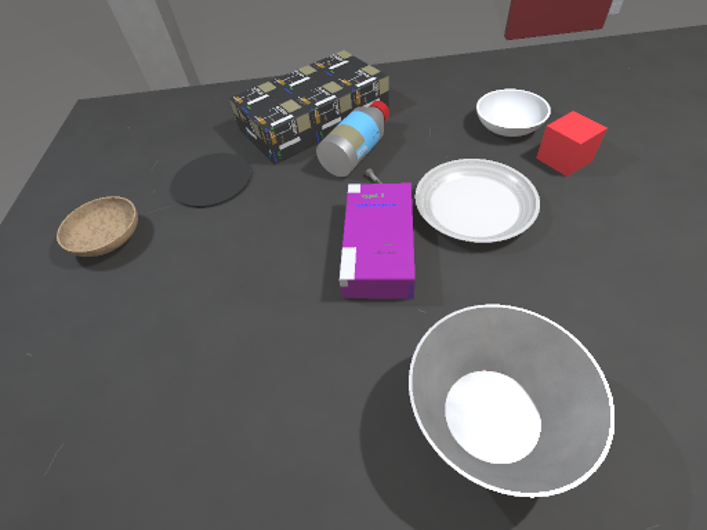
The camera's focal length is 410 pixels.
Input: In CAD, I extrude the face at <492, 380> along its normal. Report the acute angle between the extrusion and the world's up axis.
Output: 0°
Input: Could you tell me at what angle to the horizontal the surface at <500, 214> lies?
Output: 0°
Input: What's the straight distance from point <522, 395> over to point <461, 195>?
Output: 24 cm
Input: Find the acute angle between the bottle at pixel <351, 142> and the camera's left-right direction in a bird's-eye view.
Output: 59°
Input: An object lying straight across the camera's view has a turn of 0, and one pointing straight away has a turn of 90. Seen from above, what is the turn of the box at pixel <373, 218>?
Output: 87°
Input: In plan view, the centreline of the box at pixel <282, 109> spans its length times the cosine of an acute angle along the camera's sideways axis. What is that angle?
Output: 36°
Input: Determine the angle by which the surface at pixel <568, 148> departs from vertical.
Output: 0°
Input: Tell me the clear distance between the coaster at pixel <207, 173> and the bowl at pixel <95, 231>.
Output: 5 cm
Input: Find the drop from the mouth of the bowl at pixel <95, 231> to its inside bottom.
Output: 2 cm
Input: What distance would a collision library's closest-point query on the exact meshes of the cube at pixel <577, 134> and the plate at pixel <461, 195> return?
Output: 5 cm
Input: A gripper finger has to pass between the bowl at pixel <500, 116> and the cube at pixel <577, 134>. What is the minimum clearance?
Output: 2 cm
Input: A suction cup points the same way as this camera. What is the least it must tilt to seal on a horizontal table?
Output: 38°
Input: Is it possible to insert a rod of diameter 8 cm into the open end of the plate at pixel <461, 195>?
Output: Yes
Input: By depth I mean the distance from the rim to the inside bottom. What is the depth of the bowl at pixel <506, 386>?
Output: 6 cm
